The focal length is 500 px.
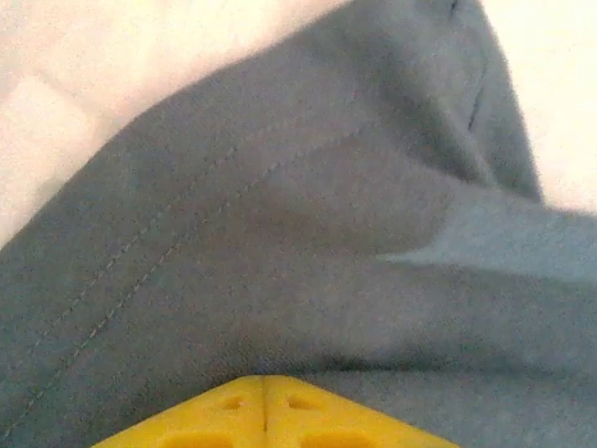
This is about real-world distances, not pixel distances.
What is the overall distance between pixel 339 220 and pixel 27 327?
0.204ft

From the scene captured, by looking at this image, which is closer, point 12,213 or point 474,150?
point 12,213

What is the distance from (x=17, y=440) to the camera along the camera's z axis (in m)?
0.088

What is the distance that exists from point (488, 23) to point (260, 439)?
0.316 feet

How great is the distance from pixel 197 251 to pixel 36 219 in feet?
0.100

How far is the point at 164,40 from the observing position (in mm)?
90

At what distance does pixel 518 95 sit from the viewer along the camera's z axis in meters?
0.114

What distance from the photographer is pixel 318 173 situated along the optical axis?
0.101 metres

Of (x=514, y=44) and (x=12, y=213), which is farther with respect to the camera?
(x=514, y=44)

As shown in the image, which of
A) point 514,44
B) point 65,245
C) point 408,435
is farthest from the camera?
point 514,44

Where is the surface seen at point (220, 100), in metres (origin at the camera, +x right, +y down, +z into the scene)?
(-0.015, -0.024, 0.097)

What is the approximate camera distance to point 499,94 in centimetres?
11.3

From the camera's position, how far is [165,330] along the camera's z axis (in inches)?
3.68

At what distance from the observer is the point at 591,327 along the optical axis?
115 mm

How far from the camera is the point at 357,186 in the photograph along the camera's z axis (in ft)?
0.334

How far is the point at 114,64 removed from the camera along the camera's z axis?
0.087m

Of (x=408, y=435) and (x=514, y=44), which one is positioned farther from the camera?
(x=514, y=44)

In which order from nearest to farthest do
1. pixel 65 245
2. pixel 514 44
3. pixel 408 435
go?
pixel 408 435, pixel 65 245, pixel 514 44

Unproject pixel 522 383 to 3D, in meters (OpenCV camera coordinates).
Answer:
(0.046, 0.033, 0.108)

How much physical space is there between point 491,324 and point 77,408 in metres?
0.084

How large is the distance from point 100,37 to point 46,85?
0.013 meters

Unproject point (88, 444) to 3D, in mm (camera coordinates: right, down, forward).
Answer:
(-38, 40, 89)
